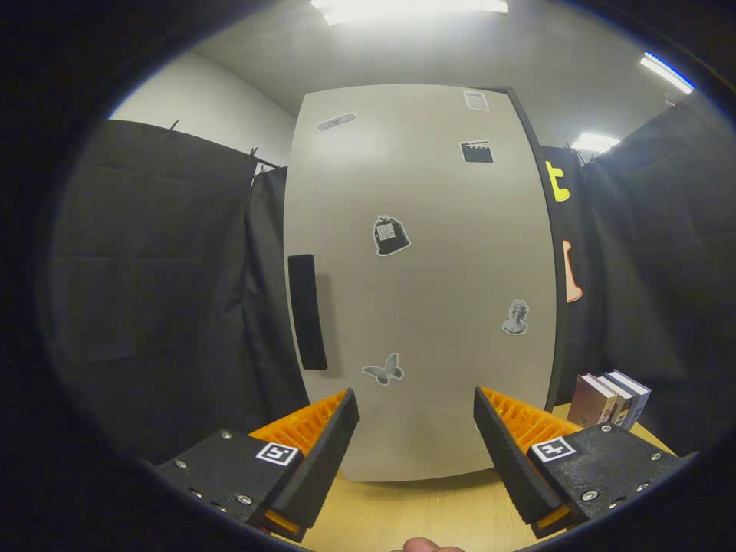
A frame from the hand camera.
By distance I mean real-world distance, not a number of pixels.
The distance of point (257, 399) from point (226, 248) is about 751 mm.
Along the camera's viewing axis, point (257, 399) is 883 mm out.
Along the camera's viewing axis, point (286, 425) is 97 mm out.
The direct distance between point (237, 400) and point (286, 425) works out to 991 mm.
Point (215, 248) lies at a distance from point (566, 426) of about 1166 mm.
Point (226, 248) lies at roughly 996 mm from the camera.
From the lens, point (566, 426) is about 63 mm away.
